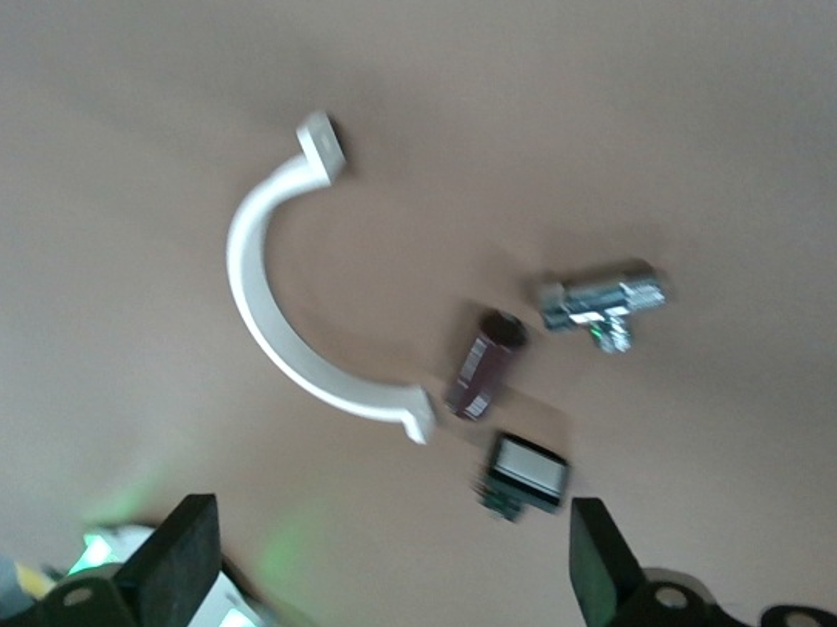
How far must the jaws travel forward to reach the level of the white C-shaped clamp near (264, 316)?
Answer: Approximately 20.7 cm
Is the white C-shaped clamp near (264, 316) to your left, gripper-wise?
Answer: Yes
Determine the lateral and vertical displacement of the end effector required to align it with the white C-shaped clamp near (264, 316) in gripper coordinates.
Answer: 9.3 cm left / 3.6 cm up
